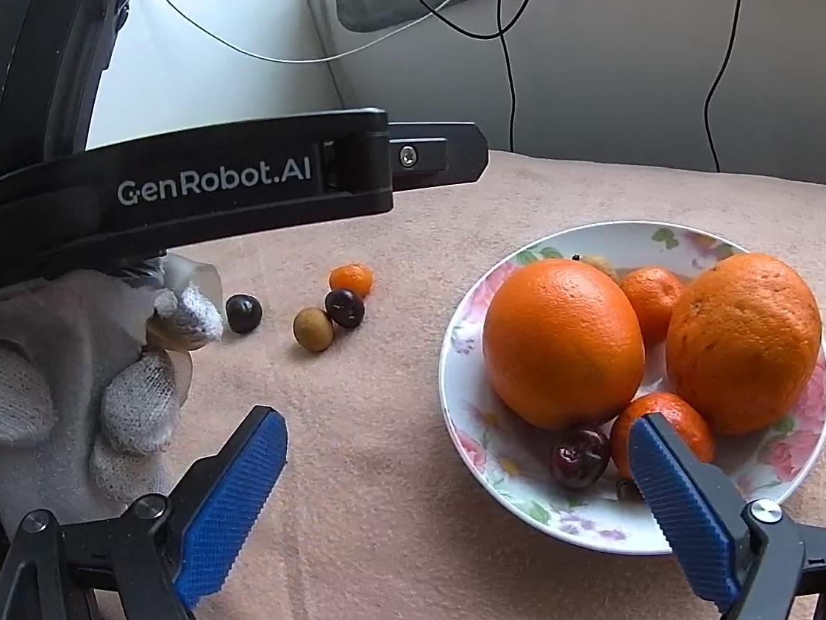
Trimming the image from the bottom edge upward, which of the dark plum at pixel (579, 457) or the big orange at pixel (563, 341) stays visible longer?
the big orange
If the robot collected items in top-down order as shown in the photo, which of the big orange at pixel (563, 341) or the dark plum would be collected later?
the dark plum
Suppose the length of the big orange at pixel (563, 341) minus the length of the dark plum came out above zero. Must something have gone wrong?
no
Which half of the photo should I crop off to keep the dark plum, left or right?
left
